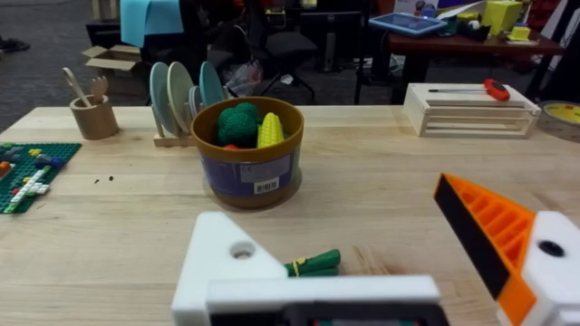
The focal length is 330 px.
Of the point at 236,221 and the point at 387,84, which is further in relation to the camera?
the point at 387,84

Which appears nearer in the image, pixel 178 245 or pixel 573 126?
pixel 178 245

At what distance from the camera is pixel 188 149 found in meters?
0.537

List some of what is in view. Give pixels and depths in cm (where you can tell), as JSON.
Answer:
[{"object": "tan bucket", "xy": [255, 149], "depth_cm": 35.6}, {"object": "bare white holder", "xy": [227, 263]}, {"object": "dark-green vegetable", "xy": [313, 265], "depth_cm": 32.5}, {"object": "orange wedge", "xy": [485, 230]}]

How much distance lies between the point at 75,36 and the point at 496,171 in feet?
17.010

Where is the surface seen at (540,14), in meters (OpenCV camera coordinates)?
(2.471, -1.488, 3.222)

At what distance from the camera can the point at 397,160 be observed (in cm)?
50.9

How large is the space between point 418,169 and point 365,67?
2797mm

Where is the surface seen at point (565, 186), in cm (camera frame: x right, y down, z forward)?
(38.4, 2.9, 45.6)

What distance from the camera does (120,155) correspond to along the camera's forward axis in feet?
1.725

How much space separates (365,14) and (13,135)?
57.01 inches

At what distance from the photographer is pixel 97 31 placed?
3.229m

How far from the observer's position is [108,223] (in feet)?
1.326

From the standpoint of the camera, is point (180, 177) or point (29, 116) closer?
point (180, 177)

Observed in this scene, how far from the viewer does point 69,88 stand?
2.937 metres

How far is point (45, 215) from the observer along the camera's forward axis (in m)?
0.416

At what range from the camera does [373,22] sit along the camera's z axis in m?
1.531

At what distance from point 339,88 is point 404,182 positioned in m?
2.564
